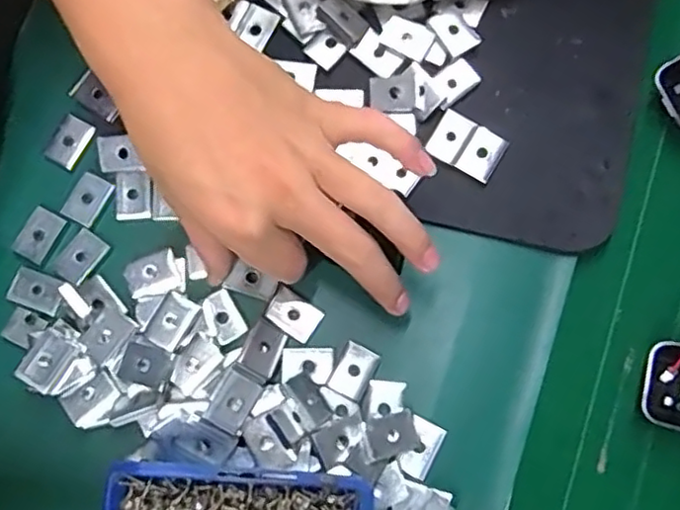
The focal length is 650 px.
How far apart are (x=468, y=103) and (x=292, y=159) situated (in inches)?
5.49

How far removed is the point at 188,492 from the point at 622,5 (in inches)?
14.17

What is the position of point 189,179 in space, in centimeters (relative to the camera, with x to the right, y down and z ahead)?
(-6.3, -3.1, 27.4)

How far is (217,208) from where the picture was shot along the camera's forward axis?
0.897 feet

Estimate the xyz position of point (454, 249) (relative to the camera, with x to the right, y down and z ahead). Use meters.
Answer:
(0.064, -0.003, 0.360)

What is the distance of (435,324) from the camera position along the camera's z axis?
356mm

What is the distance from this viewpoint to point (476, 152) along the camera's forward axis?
35.8 cm

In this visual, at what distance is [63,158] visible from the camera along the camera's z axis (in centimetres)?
37.6

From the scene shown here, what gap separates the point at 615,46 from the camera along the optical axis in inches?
14.71

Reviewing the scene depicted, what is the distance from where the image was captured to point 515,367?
344 mm

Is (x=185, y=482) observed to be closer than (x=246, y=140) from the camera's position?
No

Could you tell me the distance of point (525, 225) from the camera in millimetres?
357

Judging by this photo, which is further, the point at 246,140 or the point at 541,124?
the point at 541,124

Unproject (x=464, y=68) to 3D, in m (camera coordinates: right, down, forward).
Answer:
(0.071, -0.106, 0.367)

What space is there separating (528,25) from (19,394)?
353mm

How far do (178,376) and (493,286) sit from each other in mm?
174

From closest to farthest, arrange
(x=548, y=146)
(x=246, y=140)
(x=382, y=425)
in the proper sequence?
(x=246, y=140) → (x=382, y=425) → (x=548, y=146)

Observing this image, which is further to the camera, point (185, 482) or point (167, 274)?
point (167, 274)

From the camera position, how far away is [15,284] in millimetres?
360

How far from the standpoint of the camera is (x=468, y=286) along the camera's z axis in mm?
357

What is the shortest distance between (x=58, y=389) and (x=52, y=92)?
0.178m

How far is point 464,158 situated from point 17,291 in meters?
0.254

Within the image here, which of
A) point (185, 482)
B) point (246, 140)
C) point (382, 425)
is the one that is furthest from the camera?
point (382, 425)
